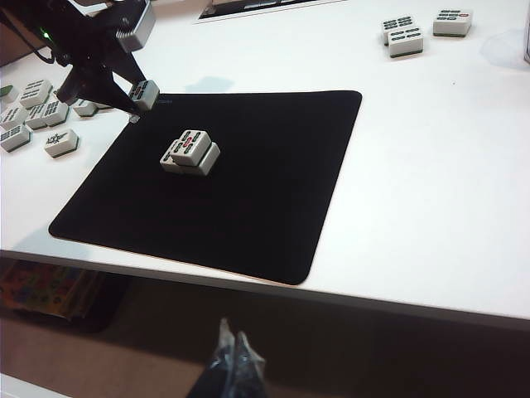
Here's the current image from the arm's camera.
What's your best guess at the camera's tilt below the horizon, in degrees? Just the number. 48
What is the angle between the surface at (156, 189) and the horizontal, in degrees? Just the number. 0
